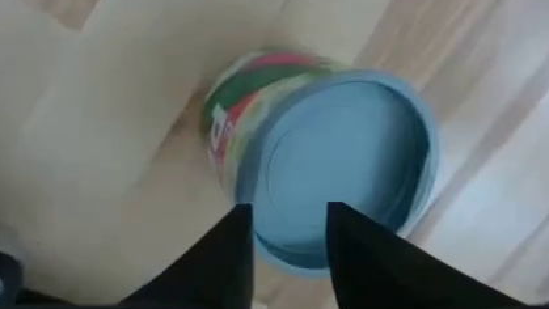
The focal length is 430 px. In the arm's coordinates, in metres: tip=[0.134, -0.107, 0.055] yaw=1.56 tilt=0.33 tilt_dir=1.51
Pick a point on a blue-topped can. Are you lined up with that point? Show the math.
Blue-topped can: at (332, 164)
Where the gripper would land: (271, 200)
Error right in the picture ≈ 0.019 m
Error up in the picture ≈ 0.008 m
Picture right, in the arm's axes = (cos(yaw), sin(yaw)) = (cos(1.56), sin(1.56)) = (0.011, 1.000)
Picture up, in the arm's axes = (-sin(yaw), cos(yaw)) = (-1.000, 0.011)
Move = error right × picture right + error up × picture up = 0.019 × (0.011, 1.000) + 0.008 × (-1.000, 0.011) = (-0.008, 0.019) m
Goal = tip + move = (0.134, -0.107) + (-0.008, 0.019) = (0.126, -0.088) m
Distance to move = √((-0.008)² + 0.019²) = 0.021 m
Lined up (within 0.02 m)? 0.021 ≥ 0.02, so no
